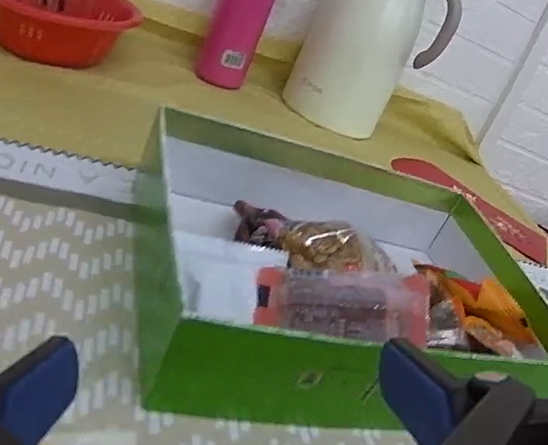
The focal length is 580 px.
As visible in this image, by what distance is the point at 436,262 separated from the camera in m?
0.52

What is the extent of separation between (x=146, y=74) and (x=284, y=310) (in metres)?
0.42

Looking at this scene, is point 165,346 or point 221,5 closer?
point 165,346

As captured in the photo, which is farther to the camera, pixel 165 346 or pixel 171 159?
pixel 171 159

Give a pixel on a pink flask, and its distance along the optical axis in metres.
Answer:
[245, 9], 0.657 metres

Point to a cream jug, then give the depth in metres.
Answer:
(370, 37), 0.672 metres

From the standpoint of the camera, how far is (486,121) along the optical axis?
3.024 feet

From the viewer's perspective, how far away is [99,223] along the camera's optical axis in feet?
1.23

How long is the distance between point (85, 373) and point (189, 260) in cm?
8.6

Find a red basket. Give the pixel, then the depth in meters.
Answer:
(61,21), 0.505 meters

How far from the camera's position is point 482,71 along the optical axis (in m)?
0.86

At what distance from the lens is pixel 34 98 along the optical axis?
0.48 metres

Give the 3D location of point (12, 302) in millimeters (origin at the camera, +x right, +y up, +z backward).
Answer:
(-139, -43, -288)

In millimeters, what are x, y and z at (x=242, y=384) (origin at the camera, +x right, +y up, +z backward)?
(-14, -76, -268)

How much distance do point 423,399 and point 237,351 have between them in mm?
141

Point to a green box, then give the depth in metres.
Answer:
(304, 382), 0.275 metres

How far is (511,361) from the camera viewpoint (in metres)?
0.31

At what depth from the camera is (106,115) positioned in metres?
0.51

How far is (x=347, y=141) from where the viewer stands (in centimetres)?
71.4

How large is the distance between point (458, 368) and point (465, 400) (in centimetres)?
20.0

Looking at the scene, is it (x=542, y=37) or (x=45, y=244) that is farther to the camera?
(x=542, y=37)
